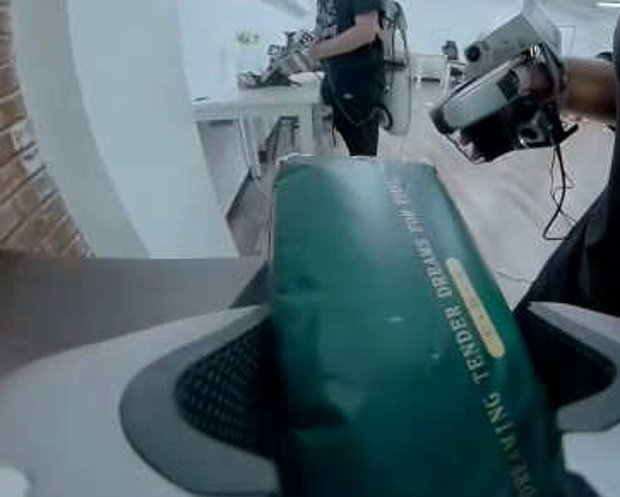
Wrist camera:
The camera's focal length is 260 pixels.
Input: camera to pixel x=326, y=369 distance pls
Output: 7.9 cm
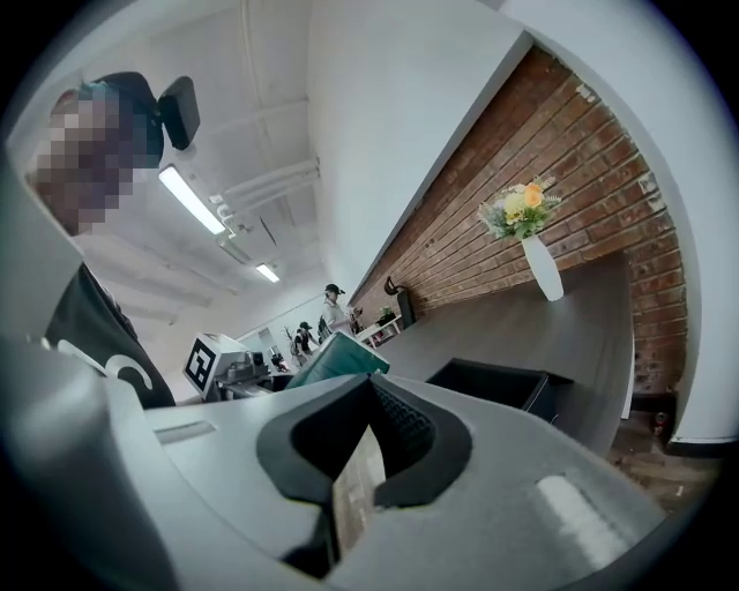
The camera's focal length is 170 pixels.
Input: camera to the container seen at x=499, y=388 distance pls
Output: 22.2 cm
